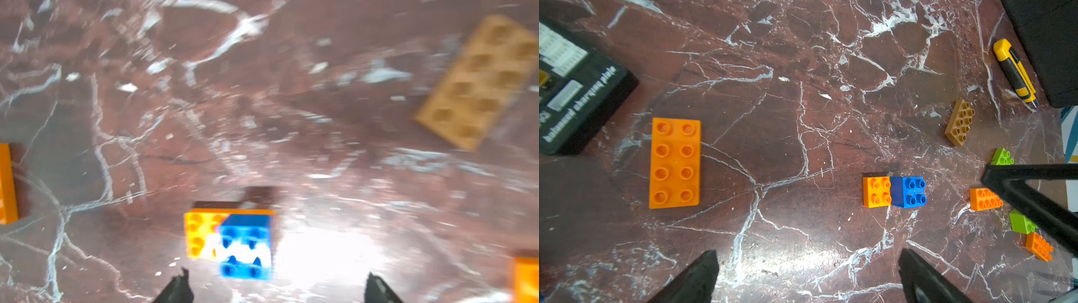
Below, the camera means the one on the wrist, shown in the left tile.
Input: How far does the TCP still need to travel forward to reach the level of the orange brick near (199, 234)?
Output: About 7.5 centimetres.
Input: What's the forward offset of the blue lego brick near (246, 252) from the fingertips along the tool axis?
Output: 5.1 centimetres or so.
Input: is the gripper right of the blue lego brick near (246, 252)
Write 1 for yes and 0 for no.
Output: 1
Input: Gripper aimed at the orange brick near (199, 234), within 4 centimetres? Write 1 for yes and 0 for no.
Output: 0
